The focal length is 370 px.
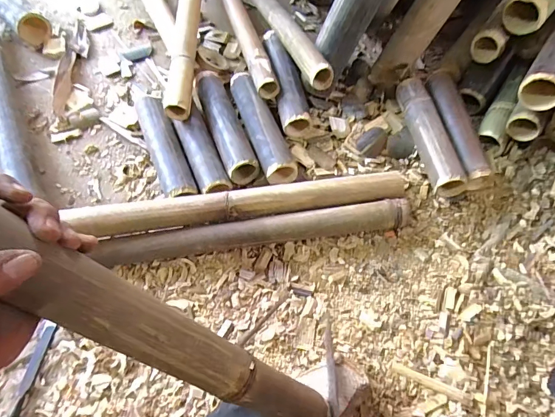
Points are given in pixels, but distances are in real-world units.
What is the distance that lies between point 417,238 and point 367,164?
17.3 centimetres

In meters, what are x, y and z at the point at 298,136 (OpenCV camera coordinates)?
(0.042, -0.142, 0.734)

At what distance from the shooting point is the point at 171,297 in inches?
23.59

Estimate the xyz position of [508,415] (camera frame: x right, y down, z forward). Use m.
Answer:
(0.335, 0.299, 0.509)

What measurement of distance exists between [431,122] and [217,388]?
1.876 feet

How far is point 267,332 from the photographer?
22.58 inches

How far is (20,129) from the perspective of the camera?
2.442 feet

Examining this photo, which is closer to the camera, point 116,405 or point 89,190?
point 116,405

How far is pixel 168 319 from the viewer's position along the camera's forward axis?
32.7cm

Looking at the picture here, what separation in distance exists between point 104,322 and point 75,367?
34.2cm

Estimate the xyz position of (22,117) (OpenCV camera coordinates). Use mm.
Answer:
(-509, -180, 767)

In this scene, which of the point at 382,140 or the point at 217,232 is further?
the point at 382,140

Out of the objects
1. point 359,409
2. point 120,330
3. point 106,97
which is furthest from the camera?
point 106,97

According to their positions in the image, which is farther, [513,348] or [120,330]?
[513,348]

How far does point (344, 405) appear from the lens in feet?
1.582

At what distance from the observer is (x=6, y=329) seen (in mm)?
285

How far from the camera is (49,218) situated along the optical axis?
279mm

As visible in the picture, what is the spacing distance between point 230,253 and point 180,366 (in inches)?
12.46

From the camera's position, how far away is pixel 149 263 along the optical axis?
2.055ft

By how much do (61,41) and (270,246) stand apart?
70.6cm

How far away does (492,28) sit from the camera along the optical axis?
69.0 cm

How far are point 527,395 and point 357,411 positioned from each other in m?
0.257

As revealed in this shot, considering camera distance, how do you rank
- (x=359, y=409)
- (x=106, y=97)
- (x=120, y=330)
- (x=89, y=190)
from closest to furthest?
(x=120, y=330) < (x=359, y=409) < (x=89, y=190) < (x=106, y=97)
